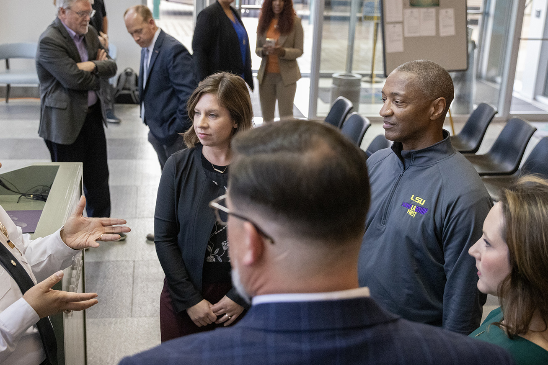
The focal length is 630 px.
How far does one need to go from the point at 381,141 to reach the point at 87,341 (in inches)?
92.3

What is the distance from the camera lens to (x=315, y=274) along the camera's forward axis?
93 centimetres

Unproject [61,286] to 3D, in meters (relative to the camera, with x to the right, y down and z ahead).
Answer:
(-0.83, 0.41, 2.44)

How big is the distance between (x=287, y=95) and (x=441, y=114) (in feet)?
15.4

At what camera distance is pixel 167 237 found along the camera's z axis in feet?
8.06

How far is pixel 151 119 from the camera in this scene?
427cm

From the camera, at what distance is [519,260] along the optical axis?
5.09 ft

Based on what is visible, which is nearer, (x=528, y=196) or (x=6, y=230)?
(x=528, y=196)

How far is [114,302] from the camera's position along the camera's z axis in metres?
3.92

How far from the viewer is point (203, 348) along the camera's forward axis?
0.88 metres

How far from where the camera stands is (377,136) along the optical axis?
14.7 ft

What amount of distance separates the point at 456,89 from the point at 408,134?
671 cm

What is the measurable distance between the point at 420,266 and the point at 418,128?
0.51 metres

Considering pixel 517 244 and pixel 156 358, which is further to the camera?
pixel 517 244

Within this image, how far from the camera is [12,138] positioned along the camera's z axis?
7088mm

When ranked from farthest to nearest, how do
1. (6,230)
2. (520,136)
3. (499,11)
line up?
(499,11)
(520,136)
(6,230)

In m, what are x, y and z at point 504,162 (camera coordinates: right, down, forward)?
(1.99, -0.18, 5.50)

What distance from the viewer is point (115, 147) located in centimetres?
712

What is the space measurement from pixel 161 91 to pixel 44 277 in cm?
221

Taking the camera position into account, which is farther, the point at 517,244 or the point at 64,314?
the point at 64,314

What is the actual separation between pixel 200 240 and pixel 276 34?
4737 mm

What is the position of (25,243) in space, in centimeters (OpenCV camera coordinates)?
(-89, 22, 221)

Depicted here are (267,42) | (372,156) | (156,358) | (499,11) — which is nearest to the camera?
(156,358)
